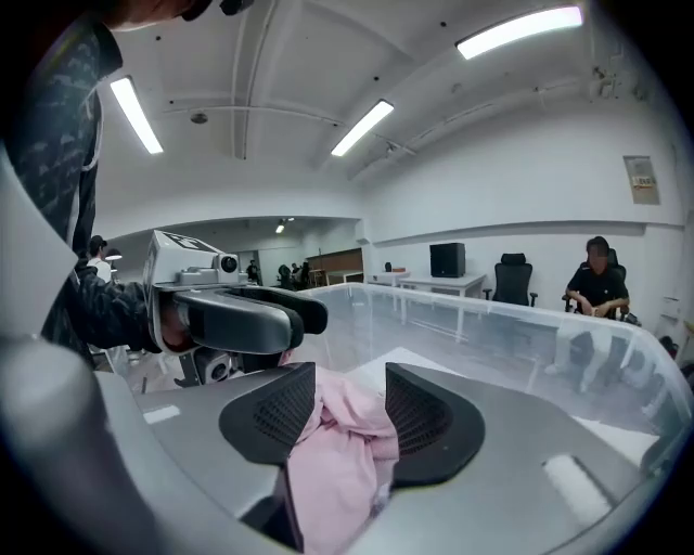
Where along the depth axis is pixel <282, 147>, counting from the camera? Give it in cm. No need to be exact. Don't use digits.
two hundred forty-nine centimetres
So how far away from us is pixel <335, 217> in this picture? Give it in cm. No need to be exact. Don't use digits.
three hundred sixty-two centimetres
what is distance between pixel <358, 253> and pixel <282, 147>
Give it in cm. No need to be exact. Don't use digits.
three hundred twenty centimetres
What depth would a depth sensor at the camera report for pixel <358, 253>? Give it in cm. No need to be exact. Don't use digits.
four hundred seventy centimetres
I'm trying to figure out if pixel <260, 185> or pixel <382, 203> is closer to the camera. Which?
pixel <260, 185>
